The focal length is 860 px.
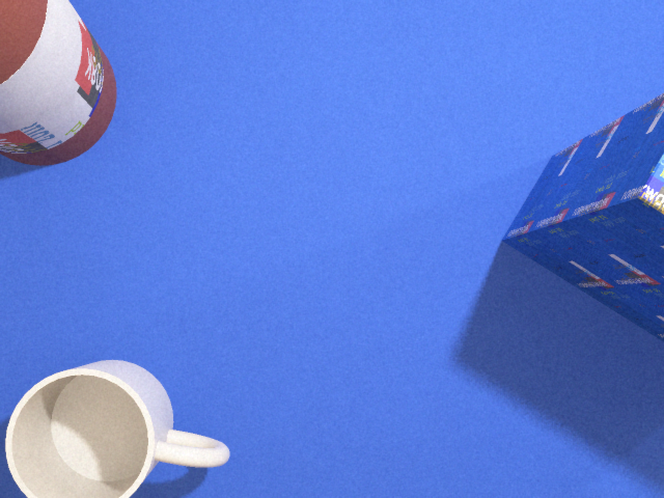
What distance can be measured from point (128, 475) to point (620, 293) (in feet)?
0.980

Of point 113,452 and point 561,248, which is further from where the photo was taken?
point 113,452

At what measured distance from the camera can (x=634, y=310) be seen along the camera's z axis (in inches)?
19.44

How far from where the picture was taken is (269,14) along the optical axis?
1.722ft

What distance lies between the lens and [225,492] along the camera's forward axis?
0.503 m

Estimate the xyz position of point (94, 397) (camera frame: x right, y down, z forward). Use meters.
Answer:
(-0.138, 0.087, 0.498)

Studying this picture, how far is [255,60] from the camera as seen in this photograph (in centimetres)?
52.2

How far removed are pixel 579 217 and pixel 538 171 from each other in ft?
0.473

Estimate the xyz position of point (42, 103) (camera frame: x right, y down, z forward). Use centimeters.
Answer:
(-13.7, -6.9, 40.4)

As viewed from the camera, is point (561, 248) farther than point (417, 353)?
No

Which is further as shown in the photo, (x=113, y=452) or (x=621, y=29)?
(x=621, y=29)

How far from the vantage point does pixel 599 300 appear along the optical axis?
1.709 feet

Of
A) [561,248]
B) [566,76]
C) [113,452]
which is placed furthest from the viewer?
[566,76]

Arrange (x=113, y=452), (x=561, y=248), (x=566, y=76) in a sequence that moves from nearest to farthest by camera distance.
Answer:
1. (x=561, y=248)
2. (x=113, y=452)
3. (x=566, y=76)

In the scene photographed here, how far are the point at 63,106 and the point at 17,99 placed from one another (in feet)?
0.157

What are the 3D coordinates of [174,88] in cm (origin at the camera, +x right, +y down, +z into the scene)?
(-9.5, -9.7, 51.8)

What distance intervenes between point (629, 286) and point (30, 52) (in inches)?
12.39

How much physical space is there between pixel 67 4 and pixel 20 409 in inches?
7.80

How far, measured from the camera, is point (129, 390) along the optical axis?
1.404ft

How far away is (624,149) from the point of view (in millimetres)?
382

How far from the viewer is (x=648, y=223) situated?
0.344 metres

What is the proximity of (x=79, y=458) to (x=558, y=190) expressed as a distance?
31.0 cm

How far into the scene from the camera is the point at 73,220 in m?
0.509
